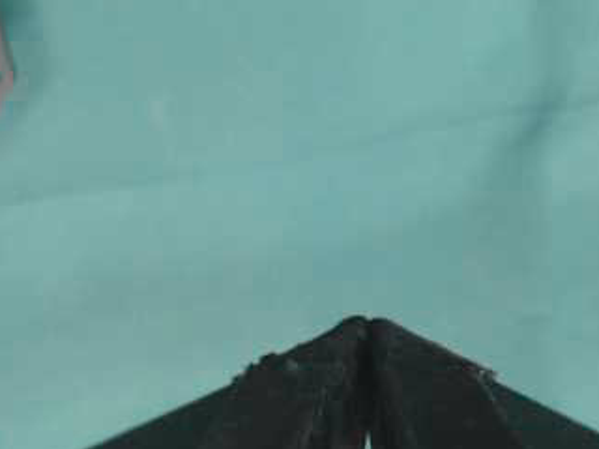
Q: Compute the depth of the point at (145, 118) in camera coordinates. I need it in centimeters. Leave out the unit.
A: 41.9
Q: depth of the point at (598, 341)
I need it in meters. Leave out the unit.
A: 0.492
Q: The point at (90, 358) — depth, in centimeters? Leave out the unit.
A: 46.0
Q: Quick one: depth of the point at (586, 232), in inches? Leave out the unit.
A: 18.4
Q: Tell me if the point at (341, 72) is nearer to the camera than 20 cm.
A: no
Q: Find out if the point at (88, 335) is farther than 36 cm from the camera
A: yes
